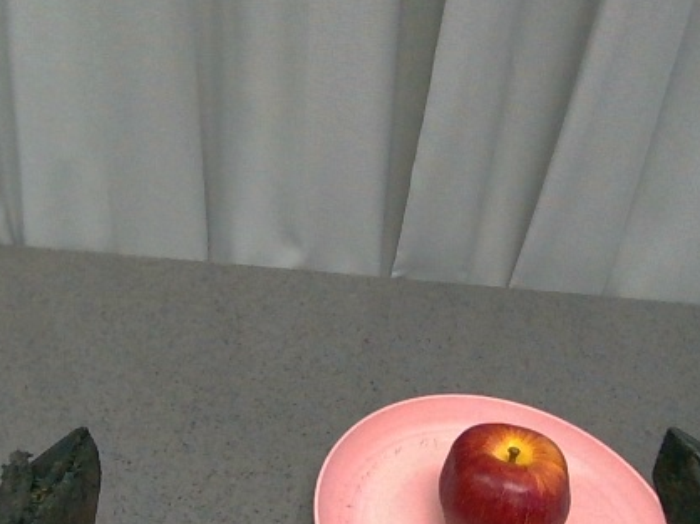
Of the point at (379, 293) and the point at (675, 0), the camera is farther from the point at (379, 293).
In this image, the depth of the point at (77, 278) is roughly 0.676 m.
Checking the point at (159, 426) against the point at (543, 2), the farther from the camera turns out to be the point at (543, 2).
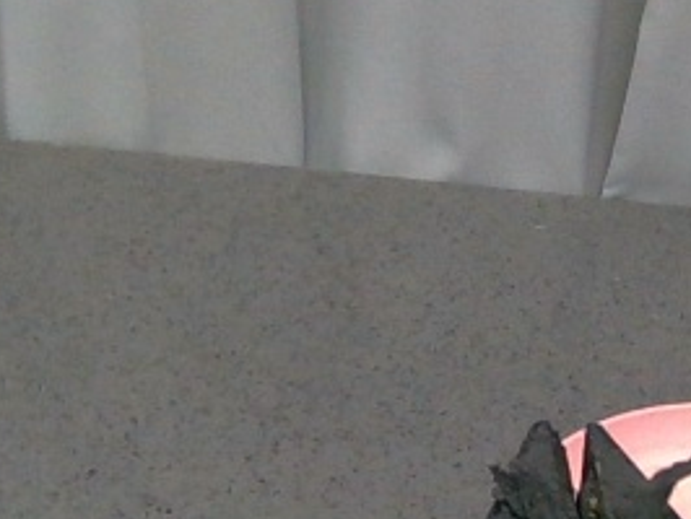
Of the point at (315, 515) and the point at (505, 377), the camera is farther from the point at (505, 377).
In this image, the depth of the point at (588, 330) is roughly 0.559 m.
Checking the point at (107, 175) against the point at (284, 413), the farther from the camera turns out to be the point at (107, 175).
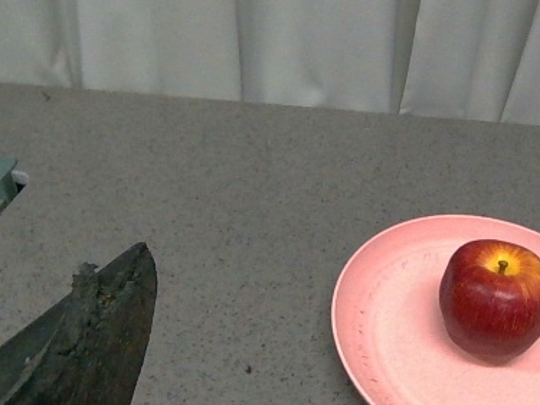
Of the point at (275, 54) and the point at (412, 205), the camera is farther from the point at (275, 54).
In this image, the depth of the point at (274, 290) is roughly 0.475 m.
Checking the point at (488, 329) against the point at (104, 280), the farther from the camera turns out to be the point at (488, 329).
